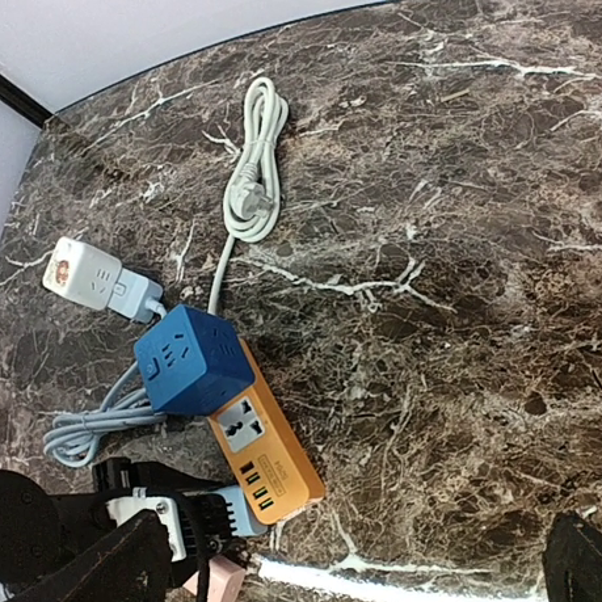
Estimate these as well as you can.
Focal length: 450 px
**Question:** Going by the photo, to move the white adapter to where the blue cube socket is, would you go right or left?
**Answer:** right

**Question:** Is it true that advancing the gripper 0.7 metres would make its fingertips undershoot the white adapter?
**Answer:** no

